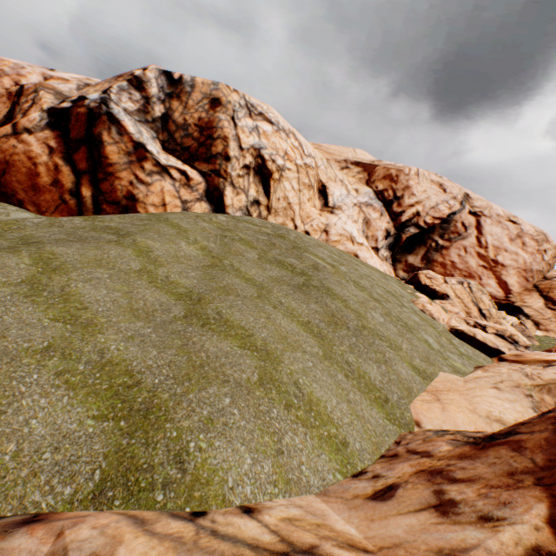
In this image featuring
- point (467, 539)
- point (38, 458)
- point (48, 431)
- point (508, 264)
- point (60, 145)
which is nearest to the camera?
point (467, 539)

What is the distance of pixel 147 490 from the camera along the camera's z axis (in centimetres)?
354

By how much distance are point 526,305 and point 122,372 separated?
140 ft

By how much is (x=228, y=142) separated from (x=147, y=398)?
2124cm

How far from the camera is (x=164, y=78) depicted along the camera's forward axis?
22.5 meters

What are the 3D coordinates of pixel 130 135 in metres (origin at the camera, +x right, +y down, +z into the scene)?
(-10.33, -10.02, 19.50)

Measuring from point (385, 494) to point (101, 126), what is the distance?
24.4 meters

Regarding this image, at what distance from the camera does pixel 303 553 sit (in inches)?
97.3

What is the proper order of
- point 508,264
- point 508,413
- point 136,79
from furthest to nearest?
point 508,264 → point 136,79 → point 508,413

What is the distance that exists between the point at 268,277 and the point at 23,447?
9.47 meters

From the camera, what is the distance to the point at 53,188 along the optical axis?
19.5 meters

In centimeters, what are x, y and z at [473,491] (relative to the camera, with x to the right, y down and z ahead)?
(230, 251, 327)

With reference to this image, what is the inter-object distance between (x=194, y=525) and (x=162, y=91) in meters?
27.6

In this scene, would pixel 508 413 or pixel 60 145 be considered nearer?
pixel 508 413

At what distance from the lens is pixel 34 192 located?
19.6 meters

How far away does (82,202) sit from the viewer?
19.6 meters

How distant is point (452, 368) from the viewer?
11.6 m

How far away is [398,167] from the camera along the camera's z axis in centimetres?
3588

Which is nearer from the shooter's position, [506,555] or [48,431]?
[506,555]

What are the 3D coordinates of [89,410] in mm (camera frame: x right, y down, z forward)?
(-3060, 2156, 4523)

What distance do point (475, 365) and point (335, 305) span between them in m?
8.04

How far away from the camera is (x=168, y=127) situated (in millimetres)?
22266
